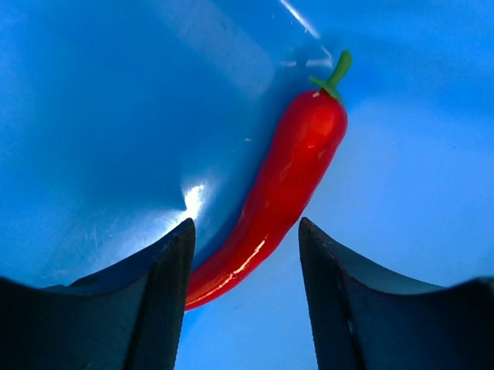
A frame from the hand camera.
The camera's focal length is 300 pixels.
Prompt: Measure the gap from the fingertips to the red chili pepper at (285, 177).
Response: Around 0.029 metres.

